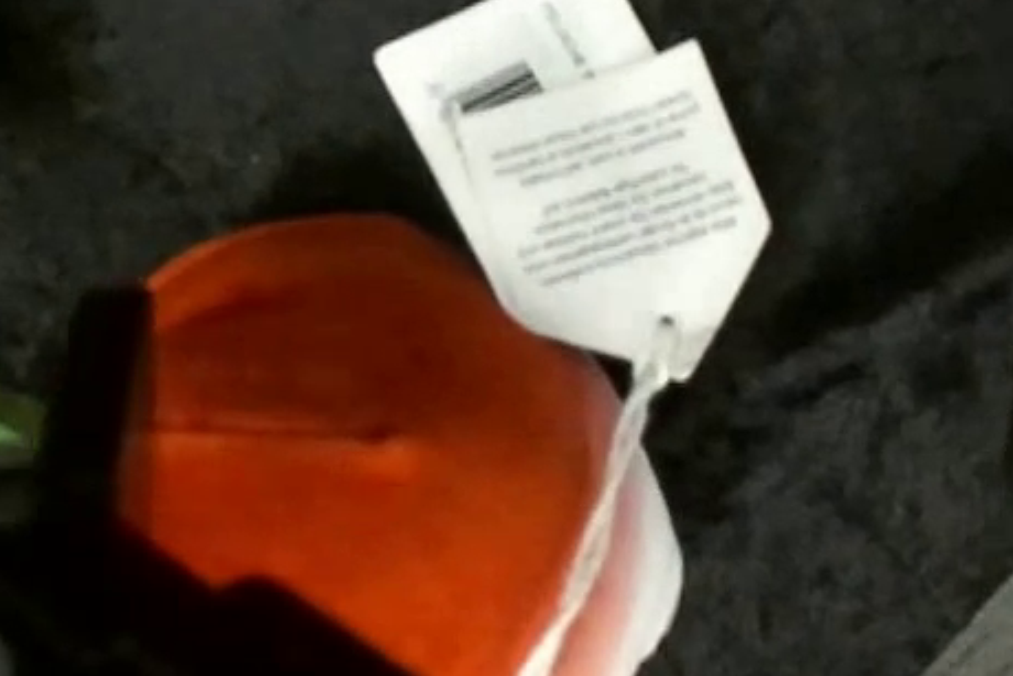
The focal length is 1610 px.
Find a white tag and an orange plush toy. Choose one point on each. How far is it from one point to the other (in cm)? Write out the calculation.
White tag: pixel (617, 223), depth ~ 20.3 cm
Orange plush toy: pixel (362, 454), depth ~ 18.1 cm
Difference across the image ~ 4.1 cm
Depth difference = 20.3 - 18.1 = 2.2 cm
Straight-line distance = sqrt(difference across the image**2 + depth difference**2) = sqrt(4.1**2 + 2.2**2) = 4.7 cm
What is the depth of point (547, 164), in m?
0.207
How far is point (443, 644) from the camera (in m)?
0.175
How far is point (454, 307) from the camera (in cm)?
20.0
